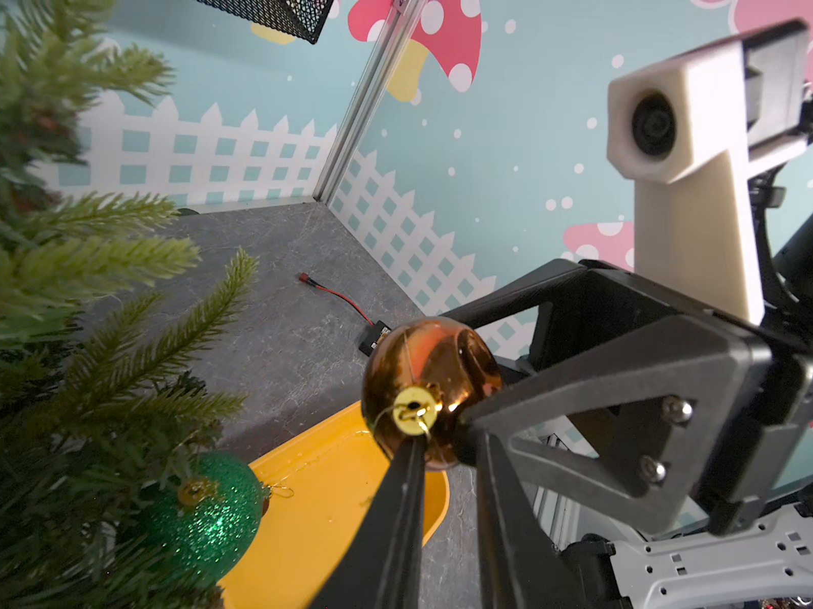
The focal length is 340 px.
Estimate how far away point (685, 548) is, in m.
0.356
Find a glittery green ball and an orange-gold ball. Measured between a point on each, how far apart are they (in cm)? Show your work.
Glittery green ball: pixel (202, 518), depth ≈ 14.9 cm
Orange-gold ball: pixel (433, 371), depth ≈ 10.3 cm
Offset across the image ≈ 12.4 cm
Depth offset = 14.9 - 10.3 = 4.6 cm
Distance = √(offset across the image² + depth offset²) = √(12.4² + 4.6²) = 13.2 cm
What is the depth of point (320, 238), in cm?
70.2
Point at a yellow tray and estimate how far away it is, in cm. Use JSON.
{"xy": [324, 470], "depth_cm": 41.6}
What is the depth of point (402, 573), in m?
0.060
